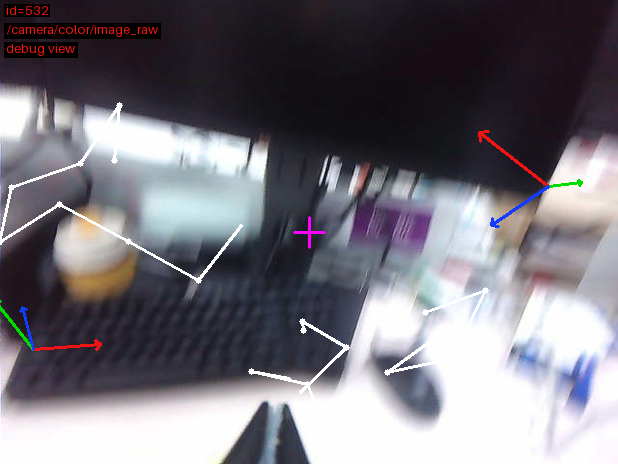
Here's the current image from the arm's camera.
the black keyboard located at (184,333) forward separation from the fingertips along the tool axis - 12.8 in
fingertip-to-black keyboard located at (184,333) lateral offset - left: 5.8 in
